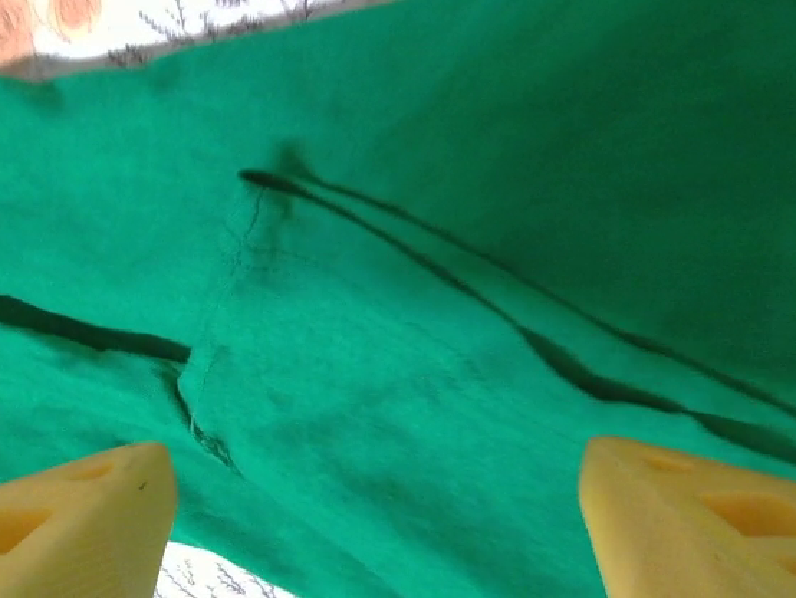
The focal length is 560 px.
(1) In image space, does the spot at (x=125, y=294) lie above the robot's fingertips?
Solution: yes
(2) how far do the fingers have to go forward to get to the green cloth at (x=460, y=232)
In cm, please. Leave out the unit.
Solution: 5.1
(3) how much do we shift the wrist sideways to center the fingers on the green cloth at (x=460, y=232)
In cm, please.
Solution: 2.0 to the right
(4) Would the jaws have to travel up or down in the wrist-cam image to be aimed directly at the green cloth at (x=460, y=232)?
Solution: up
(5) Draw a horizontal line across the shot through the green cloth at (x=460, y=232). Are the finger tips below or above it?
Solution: below
